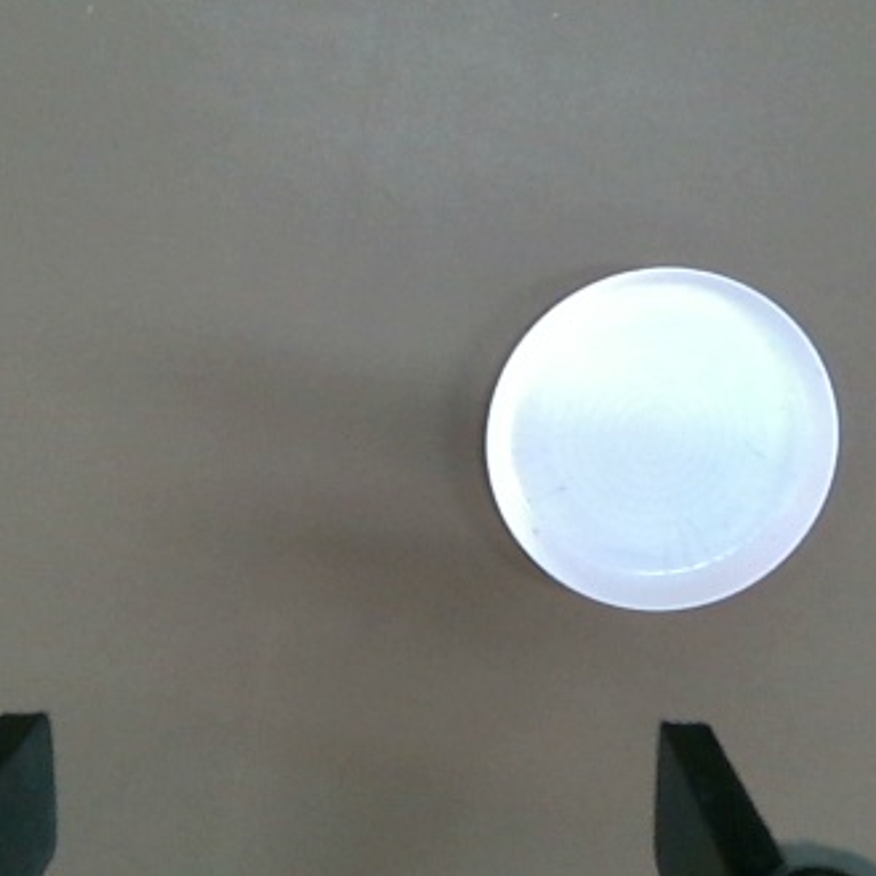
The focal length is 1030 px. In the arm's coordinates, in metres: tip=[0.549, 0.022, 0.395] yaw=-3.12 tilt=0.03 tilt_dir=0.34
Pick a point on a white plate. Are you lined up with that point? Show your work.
White plate: pixel (664, 438)
Where the gripper would land: (426, 389)
Offset right in the image: about 0.127 m
Offset up in the image: about -0.027 m
Image right, in the arm's axes = (cos(yaw), sin(yaw)) = (cos(-3.12), sin(-3.12)) = (-1.000, -0.022)
Image up, in the arm's axes = (-sin(yaw), cos(yaw)) = (0.022, -1.000)
Move = offset right * image right + offset up * image up = 0.127 * (-1.000, -0.022) + (-0.027) * (0.022, -1.000) = (-0.128, 0.024) m
New position = tip + move = (0.549, 0.022) + (-0.128, 0.024) = (0.421, 0.046) m
Length of the move = sqrt((-0.128)^2 + 0.024^2) = 0.130 m
Lined up (within 0.02 m)? 0.130 >= 0.02, so no
